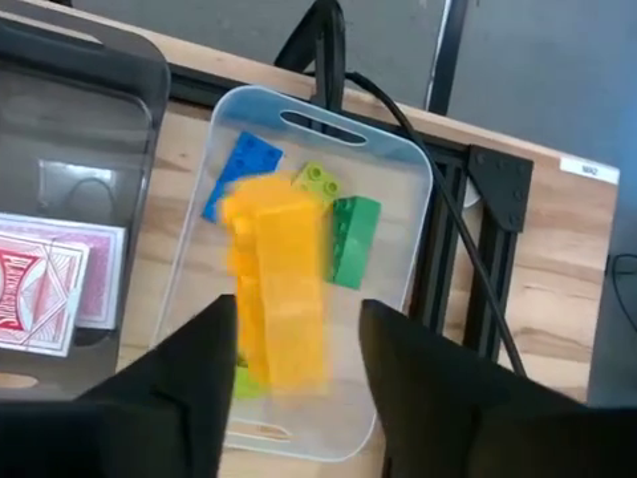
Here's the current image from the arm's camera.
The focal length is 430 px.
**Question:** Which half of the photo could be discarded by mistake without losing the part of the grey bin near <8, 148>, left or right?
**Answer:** right

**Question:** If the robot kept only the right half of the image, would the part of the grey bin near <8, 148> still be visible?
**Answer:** no

